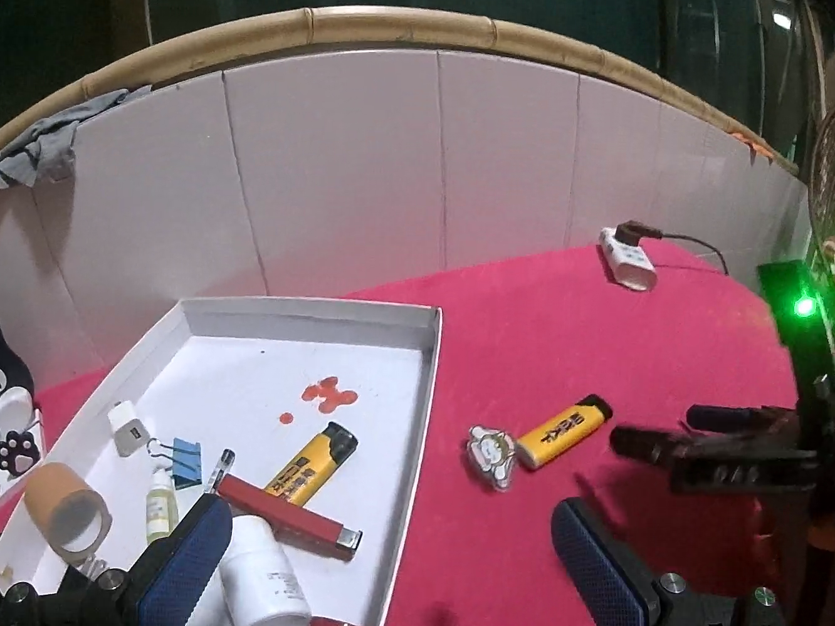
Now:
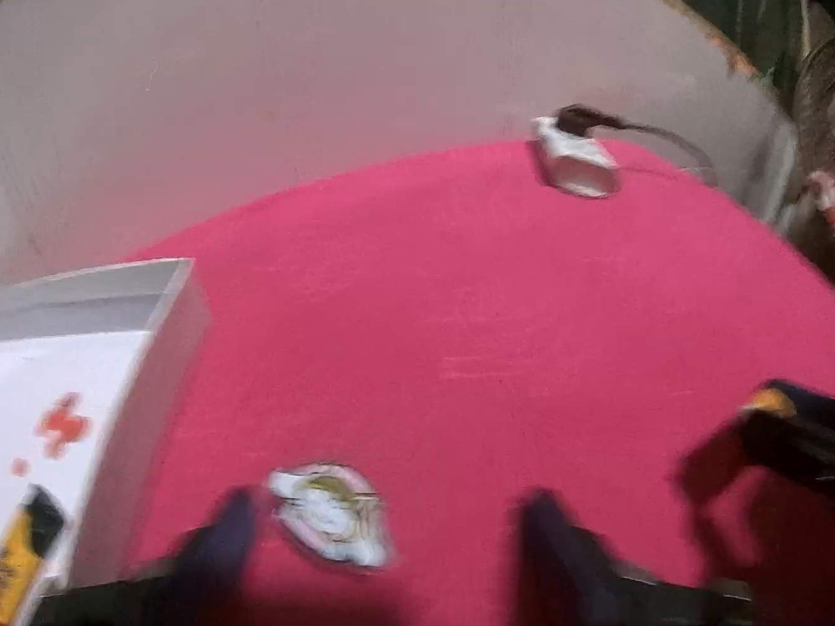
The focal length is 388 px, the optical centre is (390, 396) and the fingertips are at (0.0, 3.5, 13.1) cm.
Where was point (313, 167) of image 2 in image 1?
[454, 259]
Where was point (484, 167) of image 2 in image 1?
[556, 270]
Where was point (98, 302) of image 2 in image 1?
[340, 322]
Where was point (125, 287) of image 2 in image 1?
[369, 316]
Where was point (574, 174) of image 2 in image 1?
[628, 275]
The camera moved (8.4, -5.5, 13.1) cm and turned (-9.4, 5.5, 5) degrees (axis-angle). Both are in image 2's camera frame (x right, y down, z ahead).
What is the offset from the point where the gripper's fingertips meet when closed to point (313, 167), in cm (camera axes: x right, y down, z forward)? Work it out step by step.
Same point in image 1: (454, 259)
Lens distortion: too large to triangulate
Estimated depth ≈ 25.4 cm
Right of the camera ≈ -5.8 cm
Down from the camera ≈ -17.5 cm
Offset = (right, down, depth) - fingertips = (-5.8, -17.5, 25.4) - (0.0, 3.5, 13.1) = (-5.8, -21.0, 12.3) cm
Between the fingers? no
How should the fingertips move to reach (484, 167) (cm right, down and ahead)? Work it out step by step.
Same point in image 1: (556, 270)
Lens distortion: too large to triangulate
Estimated depth ≈ 26.6 cm
Right of the camera ≈ 7.6 cm
Down from the camera ≈ -18.4 cm
Offset = (right, down, depth) - fingertips = (7.6, -18.4, 26.6) - (0.0, 3.5, 13.1) = (7.6, -21.9, 13.5) cm
Between the fingers? no
